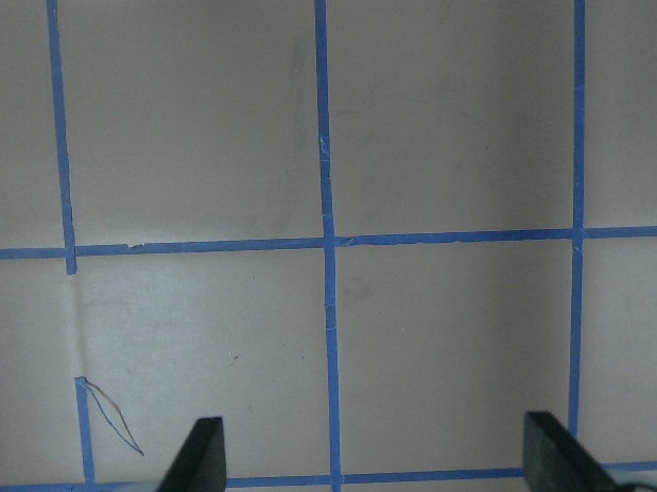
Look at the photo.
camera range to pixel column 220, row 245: 472mm
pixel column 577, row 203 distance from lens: 468mm
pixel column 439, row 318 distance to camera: 479mm
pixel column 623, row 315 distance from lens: 479mm
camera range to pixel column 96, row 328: 479mm
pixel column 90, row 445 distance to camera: 491mm
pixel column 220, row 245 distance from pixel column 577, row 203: 343mm
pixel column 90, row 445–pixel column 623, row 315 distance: 541mm
